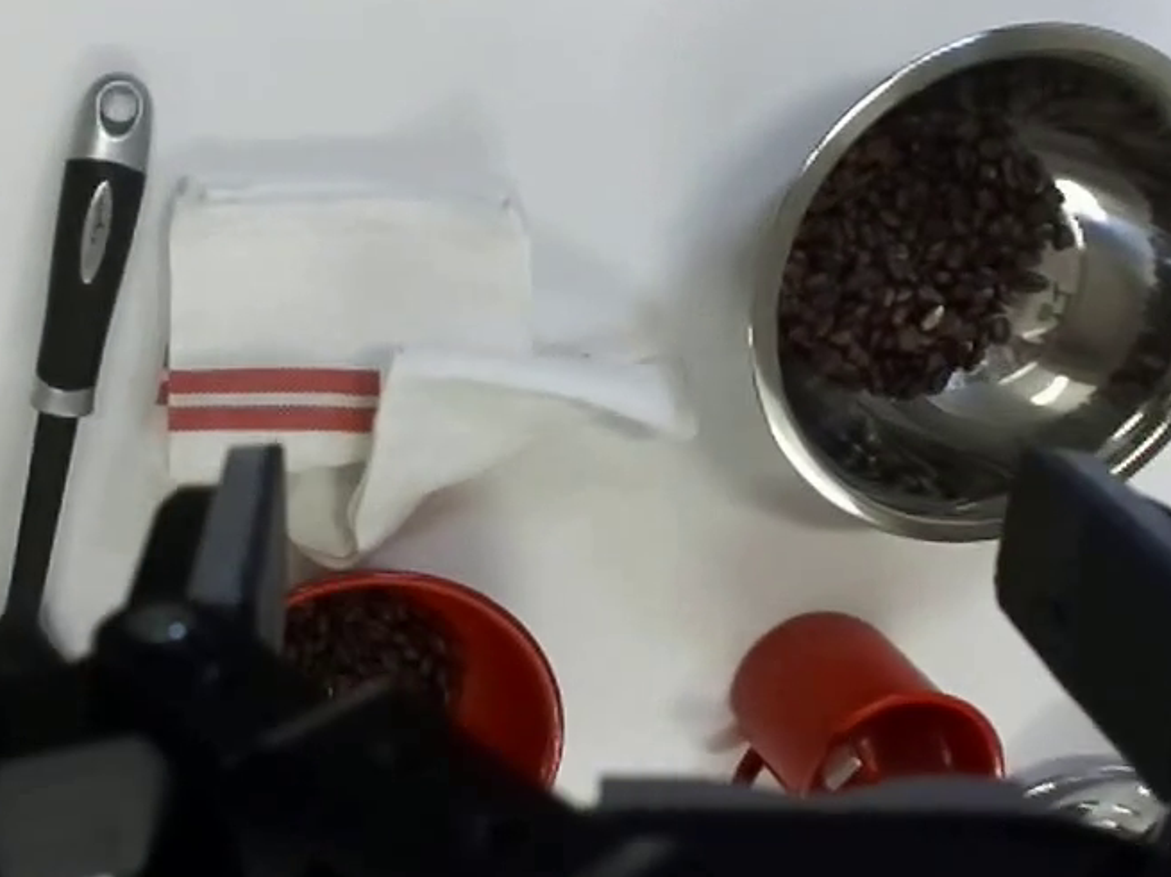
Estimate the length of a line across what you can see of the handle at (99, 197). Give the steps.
Real size ~ 13.2 cm
Endpoints: (60, 414), (122, 75)
Size in pixels = sqrt((122 - 60)**2 + (414 - 75)**2) = 345 px
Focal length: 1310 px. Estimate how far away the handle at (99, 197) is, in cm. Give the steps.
Distance from the camera = focal length * real size / size in pixels = 1310 * 13.2 / 345 = 50.1 cm
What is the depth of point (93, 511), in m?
0.548
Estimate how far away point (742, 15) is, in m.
0.520
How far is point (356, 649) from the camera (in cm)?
56.0
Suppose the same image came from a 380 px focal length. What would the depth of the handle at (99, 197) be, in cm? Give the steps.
Distance from the camera = focal length * real size / size in pixels = 380 * 13.2 / 345 = 14.5 cm
